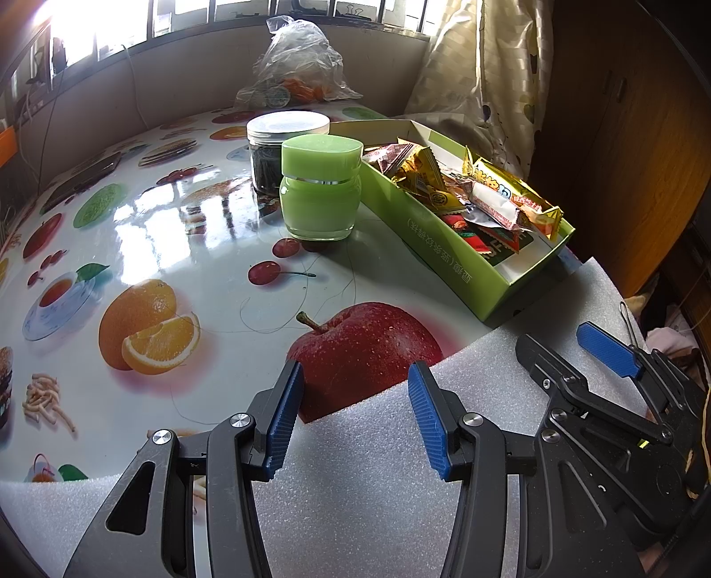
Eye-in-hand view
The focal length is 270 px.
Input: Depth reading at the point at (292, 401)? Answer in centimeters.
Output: 9.6
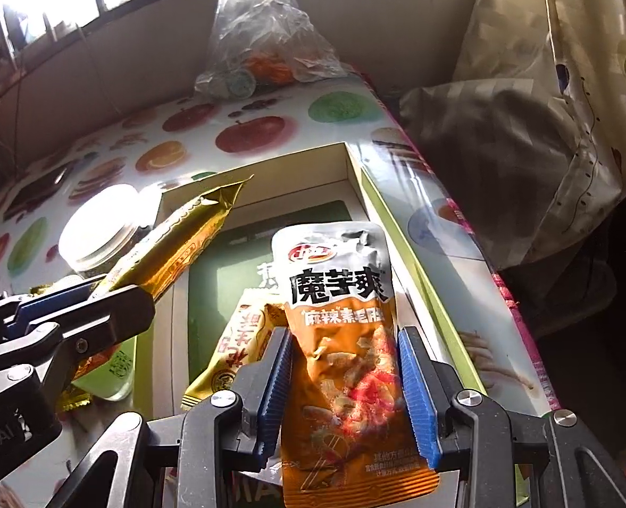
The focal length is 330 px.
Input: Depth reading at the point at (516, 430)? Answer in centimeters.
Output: 6.3
